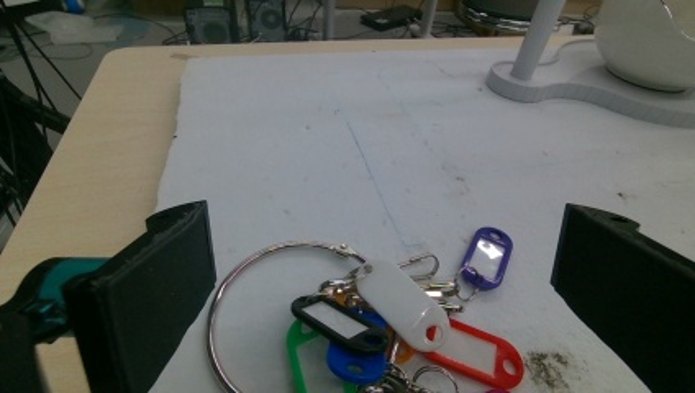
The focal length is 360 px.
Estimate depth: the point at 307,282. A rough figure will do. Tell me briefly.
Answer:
Roughly 18 centimeters from the viewpoint.
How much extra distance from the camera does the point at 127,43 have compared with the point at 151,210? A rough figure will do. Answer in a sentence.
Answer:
That's about 159 centimeters.
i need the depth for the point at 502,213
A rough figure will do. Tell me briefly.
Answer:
23 centimeters from the camera.
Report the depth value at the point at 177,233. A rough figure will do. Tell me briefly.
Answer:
Maybe 7 centimeters.
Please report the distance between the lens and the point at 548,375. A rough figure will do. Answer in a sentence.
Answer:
It's roughly 16 centimeters from the lens.
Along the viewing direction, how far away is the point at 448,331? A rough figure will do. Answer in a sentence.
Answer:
I'd say 16 centimeters.
